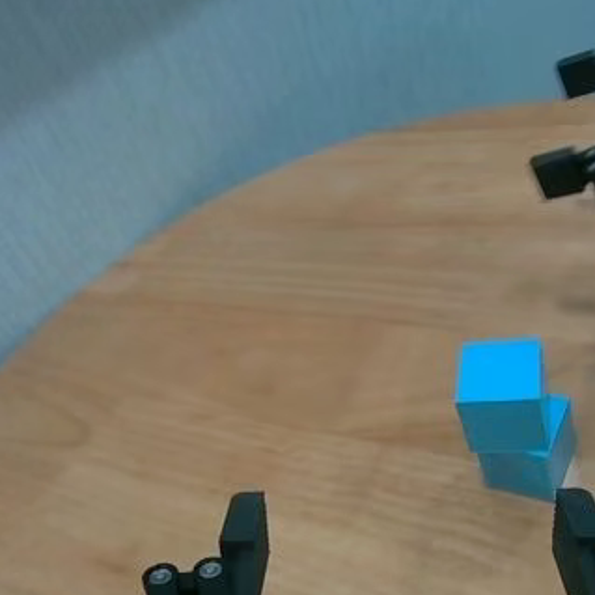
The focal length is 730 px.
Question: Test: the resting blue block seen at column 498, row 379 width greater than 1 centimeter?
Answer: Yes.

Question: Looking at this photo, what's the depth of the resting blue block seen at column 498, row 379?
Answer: 26 centimeters.

